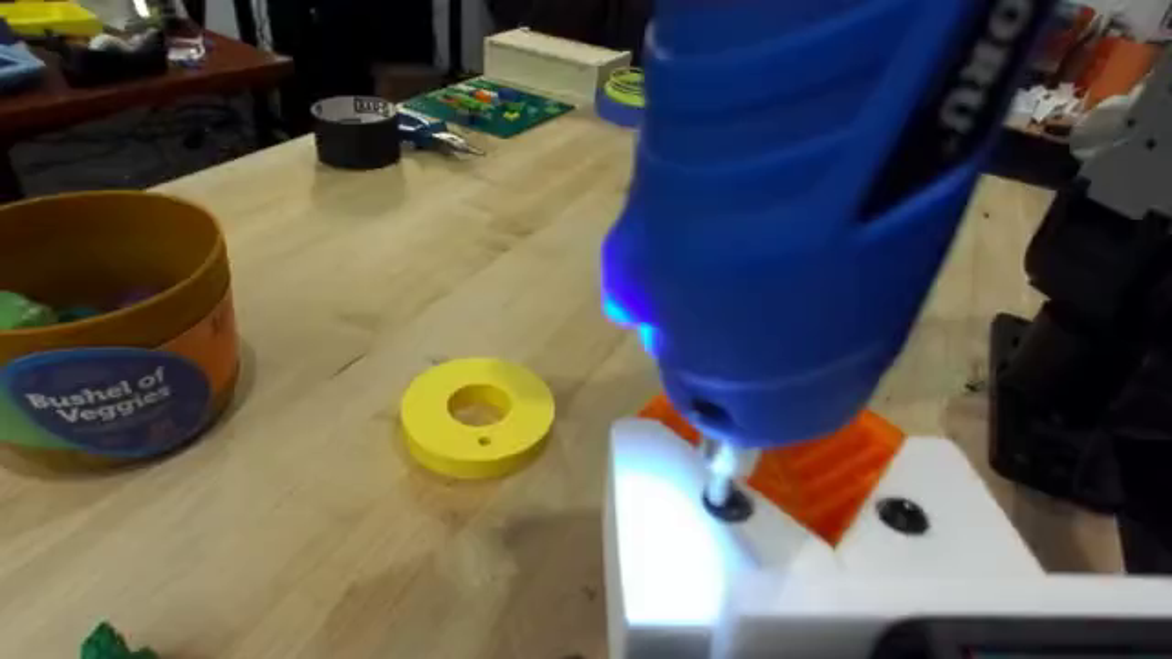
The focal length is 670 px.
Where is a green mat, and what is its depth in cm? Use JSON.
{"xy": [486, 107], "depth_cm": 85.7}
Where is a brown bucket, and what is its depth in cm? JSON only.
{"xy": [129, 339], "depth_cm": 30.1}
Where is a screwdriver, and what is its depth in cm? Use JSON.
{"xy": [806, 202], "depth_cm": 9.1}
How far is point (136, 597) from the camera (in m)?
0.29
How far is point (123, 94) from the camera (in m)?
1.10
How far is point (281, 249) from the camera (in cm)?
54.0
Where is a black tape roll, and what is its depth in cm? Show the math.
Location: (358, 132)
Endpoints: (314, 132), (398, 132)
Span in the image = 398 − 314 = 84 px
Physical span ≈ 8.1 cm
Depth = focal length × physical span / span in the image = 670 × 8.1 / 84 = 64.6 cm
